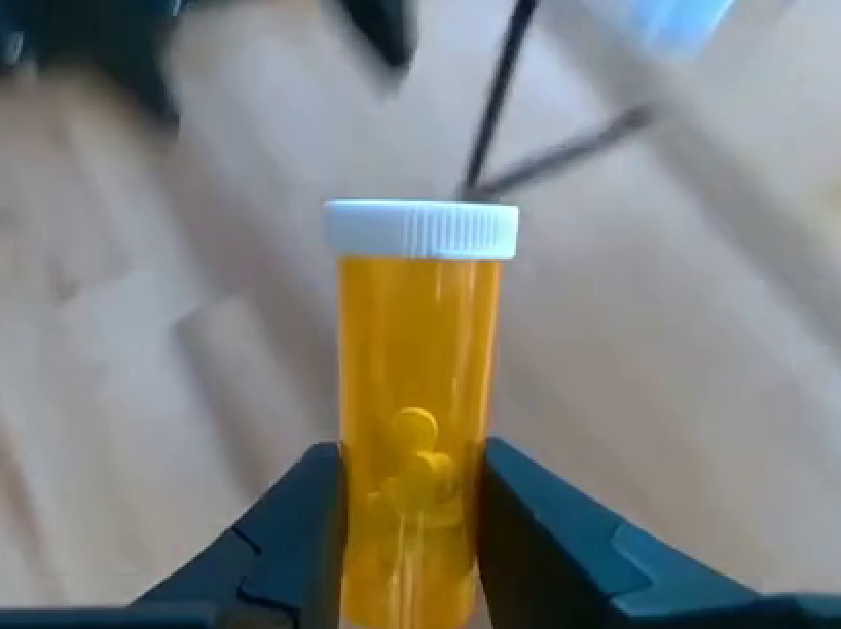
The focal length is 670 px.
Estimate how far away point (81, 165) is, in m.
0.394
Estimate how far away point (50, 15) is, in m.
0.412
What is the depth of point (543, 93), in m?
0.434
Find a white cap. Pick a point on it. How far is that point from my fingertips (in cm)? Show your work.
Where the fingertips would meet: pixel (414, 466), depth ≈ 10.9 cm
White cap: pixel (455, 231), depth ≈ 8.7 cm
Forward = object depth - fingertip depth = 8.7 - 10.9 = -2.2 cm
Right of the fingertips ≈ 0.3 cm
Down from the fingertips ≈ -3.5 cm
Distance = √(forward² + right² + down²) = √((-2.2)² + 0.3² + (-3.5)²) = 4.1 cm
